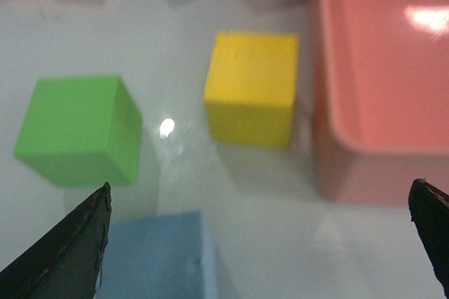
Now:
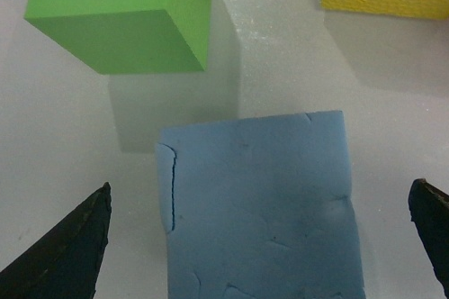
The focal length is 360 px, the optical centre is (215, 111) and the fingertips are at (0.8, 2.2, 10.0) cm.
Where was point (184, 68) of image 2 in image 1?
[120, 184]
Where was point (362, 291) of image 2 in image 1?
out of view
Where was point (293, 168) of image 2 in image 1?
[171, 247]
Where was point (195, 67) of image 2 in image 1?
[127, 183]
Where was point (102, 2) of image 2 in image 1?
[65, 146]
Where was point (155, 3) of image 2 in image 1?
[98, 147]
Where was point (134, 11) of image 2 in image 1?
[85, 152]
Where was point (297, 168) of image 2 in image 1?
[173, 247]
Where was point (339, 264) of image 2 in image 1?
out of view
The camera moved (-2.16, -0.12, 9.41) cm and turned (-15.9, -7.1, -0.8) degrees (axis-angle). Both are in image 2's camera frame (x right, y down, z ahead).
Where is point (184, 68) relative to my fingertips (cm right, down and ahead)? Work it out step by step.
Same point in image 1: (120, 184)
Lens distortion: small, but there's too little parallax to triangulate reliably
Depth by eye: about 19.2 cm
Right of the camera = (x - centre x) * depth / focal length = (184 - 215) * 19.2 / 360 = -1.7 cm
Down from the camera = (y - centre y) * depth / focal length = (68 - 111) * 19.2 / 360 = -2.3 cm
From the fingertips = (right, down, depth) - fingertips = (-1.7, -2.3, 19.2) - (0.8, 2.2, 10.0) = (-2.5, -4.5, 9.2) cm
Between the fingers? no
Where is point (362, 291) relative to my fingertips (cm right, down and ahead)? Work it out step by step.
Same point in image 1: out of view, so can't triangulate
Depth by eye: about 9.5 cm
Right of the camera = (x - centre x) * depth / focal length = (362 - 215) * 9.5 / 360 = 3.9 cm
Down from the camera = (y - centre y) * depth / focal length = (291 - 111) * 9.5 / 360 = 4.8 cm
From the fingertips = (right, down, depth) - fingertips = (3.9, 4.8, 9.5) - (0.8, 2.2, 10.0) = (3.1, 2.6, -0.5) cm
Between the fingers? no
